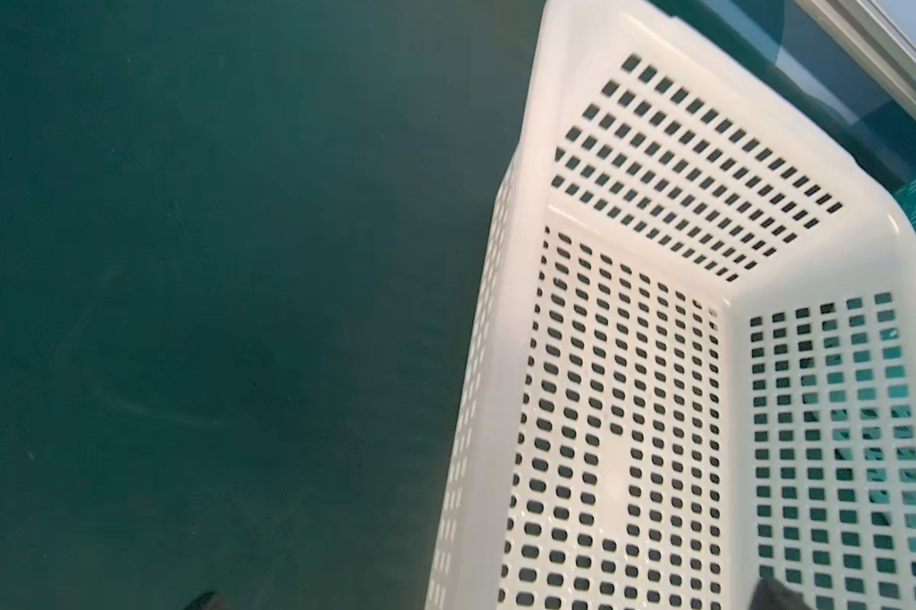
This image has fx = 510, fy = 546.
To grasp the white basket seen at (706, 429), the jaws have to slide right.
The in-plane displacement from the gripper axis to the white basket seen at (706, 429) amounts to 13.5 centimeters right and 12.6 centimeters down.
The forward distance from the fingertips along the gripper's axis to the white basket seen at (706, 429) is 17.6 centimeters.
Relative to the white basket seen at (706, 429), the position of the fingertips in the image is lower.
